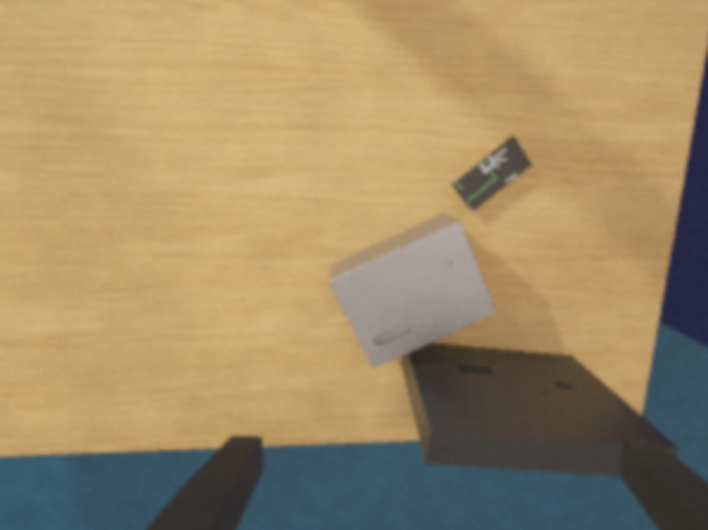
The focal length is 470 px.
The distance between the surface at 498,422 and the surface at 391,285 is 12 cm.
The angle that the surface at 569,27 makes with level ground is 0 deg.
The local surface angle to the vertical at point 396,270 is 90 deg.
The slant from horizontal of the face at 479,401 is 90 deg.
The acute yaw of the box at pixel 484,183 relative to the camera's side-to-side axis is 39 deg.
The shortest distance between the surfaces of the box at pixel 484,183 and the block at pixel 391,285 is 2 cm.
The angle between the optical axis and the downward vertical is 12 deg.
